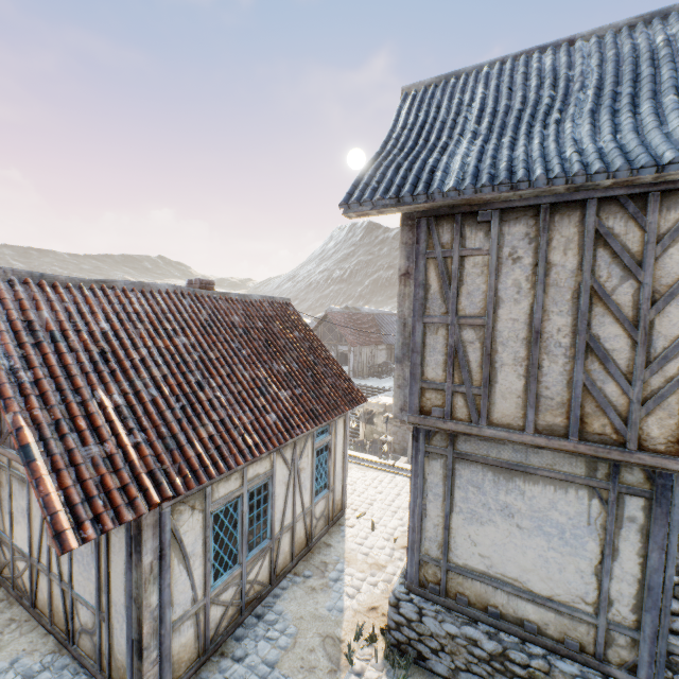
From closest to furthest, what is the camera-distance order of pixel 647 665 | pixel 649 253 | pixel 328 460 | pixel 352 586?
1. pixel 649 253
2. pixel 647 665
3. pixel 352 586
4. pixel 328 460

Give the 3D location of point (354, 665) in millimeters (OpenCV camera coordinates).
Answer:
(243, 5154, 5363)

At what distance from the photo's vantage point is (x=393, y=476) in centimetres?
1180

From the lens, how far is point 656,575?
13.4 ft

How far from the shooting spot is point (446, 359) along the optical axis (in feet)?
15.1

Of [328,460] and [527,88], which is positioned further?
[328,460]

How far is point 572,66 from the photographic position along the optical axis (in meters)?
5.07

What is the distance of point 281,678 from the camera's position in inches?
203

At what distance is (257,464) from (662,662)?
19.7ft

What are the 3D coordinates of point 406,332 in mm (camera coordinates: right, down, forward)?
(971, -99, 4895)

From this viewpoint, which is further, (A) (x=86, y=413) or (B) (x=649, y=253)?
(A) (x=86, y=413)

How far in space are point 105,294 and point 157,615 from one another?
5.23m

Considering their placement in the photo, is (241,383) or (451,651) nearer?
(451,651)

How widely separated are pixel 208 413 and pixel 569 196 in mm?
6068

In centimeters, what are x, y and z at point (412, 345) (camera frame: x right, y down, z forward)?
(103, 8, 479)

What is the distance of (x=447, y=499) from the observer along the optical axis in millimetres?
5234

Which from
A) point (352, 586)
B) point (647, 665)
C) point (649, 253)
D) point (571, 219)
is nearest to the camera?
point (649, 253)

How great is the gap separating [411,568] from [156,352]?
18.8 feet

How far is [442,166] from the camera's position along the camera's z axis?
4.37 meters

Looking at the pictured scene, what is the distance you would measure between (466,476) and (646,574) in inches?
87.5

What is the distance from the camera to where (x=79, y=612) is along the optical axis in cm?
530

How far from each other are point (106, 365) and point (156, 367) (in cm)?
76

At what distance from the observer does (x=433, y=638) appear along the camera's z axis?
526cm
